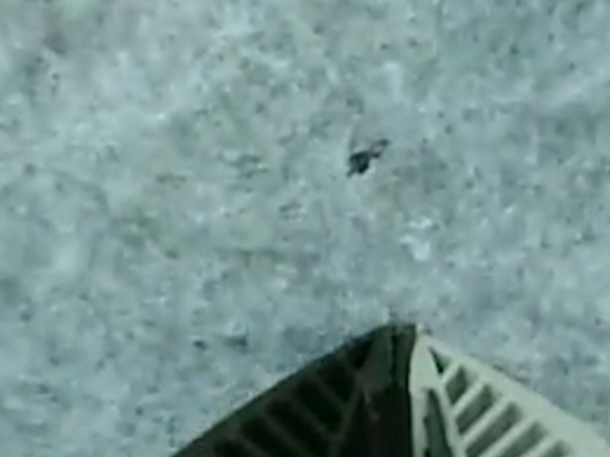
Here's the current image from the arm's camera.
> How far is it from point (449,390) over to point (273,359) in centimetres?
Around 3 cm
> what is distance of point (273,359) to the camera
(Unit: centimetres)
Around 14 cm
> What's the range from the camera to point (449,390) in centimetres?
Around 12 cm
> Point (320,26) is how far from the camera in centimetres?
Around 12 cm
> Give me the range from the camera to point (55,108). (Unit: centimetres)
Around 13 cm
